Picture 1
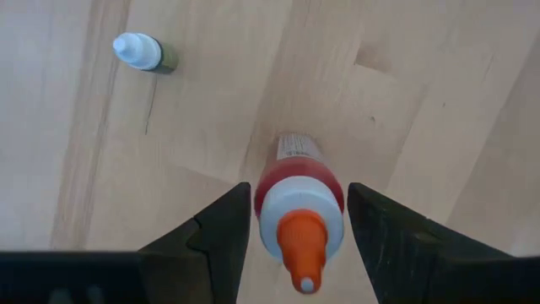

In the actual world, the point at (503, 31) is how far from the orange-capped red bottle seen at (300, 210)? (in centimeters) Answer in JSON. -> {"value_cm": 17.1}
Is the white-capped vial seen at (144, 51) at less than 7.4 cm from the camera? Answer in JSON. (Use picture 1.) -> {"value": false}
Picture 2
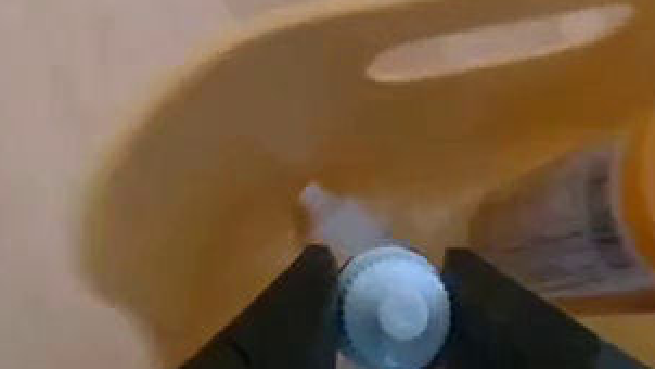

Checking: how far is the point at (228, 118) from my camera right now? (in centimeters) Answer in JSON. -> {"value_cm": 10.8}
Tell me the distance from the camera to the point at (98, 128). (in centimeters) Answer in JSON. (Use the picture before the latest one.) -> {"value_cm": 18.2}
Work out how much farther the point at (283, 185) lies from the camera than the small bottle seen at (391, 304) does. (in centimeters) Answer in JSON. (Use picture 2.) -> {"value_cm": 5.2}
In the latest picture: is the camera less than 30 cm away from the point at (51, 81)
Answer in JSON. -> {"value": true}
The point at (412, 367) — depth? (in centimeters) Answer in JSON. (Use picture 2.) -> {"value_cm": 9.5}
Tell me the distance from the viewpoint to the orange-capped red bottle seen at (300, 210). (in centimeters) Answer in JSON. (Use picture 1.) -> {"value_cm": 8.0}
